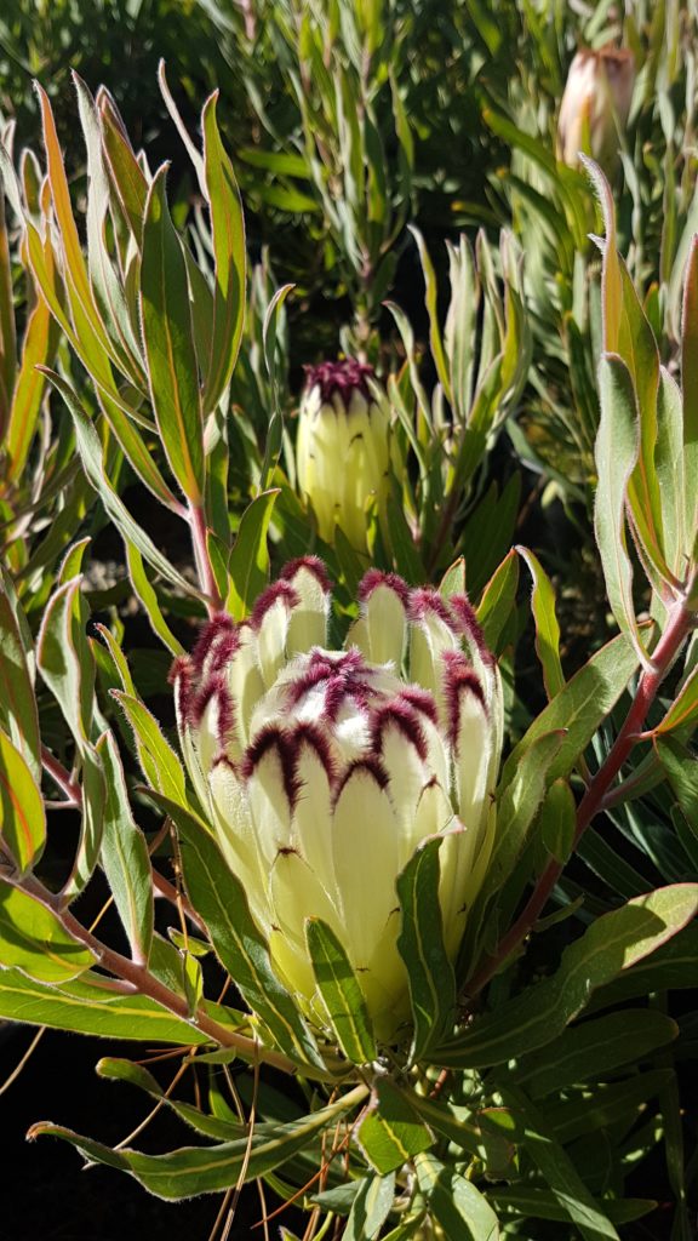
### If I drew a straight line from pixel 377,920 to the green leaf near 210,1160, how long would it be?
Approximately 61 mm

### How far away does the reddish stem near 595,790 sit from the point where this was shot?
Approximately 332 mm

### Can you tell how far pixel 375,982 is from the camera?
Approximately 327 mm

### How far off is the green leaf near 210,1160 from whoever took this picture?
Approximately 316 mm

